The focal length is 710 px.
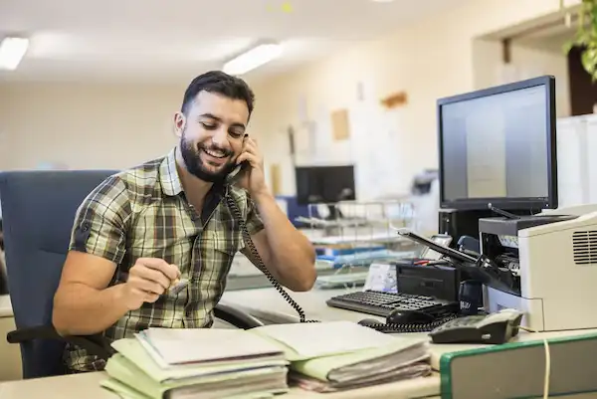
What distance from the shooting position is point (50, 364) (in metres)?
1.75

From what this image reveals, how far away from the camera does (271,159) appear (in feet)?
26.5

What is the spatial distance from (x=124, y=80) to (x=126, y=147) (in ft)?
2.40

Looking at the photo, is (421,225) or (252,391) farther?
(421,225)

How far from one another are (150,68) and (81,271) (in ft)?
18.3

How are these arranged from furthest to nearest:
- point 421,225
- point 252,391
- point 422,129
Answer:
point 422,129
point 421,225
point 252,391

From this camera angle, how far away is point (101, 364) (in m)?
1.59

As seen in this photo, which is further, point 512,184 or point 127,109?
point 127,109

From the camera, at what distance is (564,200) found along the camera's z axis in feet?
6.36

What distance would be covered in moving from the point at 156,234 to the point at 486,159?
0.82 meters

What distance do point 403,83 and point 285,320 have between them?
406cm

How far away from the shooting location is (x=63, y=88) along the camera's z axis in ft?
24.5

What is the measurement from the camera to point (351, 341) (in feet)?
3.88

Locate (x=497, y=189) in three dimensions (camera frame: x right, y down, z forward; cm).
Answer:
(48, -2, 173)

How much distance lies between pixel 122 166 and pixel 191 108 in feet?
20.5

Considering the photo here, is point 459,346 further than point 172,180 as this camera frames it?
No

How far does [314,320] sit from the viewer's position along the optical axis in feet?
5.34

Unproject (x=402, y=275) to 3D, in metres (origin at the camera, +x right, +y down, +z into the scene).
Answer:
(0.26, 0.19, 1.81)

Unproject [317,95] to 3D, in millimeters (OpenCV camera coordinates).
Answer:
(187, -1009, 6902)

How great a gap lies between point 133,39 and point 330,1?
5.55 feet

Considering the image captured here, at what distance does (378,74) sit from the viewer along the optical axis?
5855mm

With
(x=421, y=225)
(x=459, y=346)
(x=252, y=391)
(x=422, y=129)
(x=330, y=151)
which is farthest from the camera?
(x=330, y=151)

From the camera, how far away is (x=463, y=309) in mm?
1591
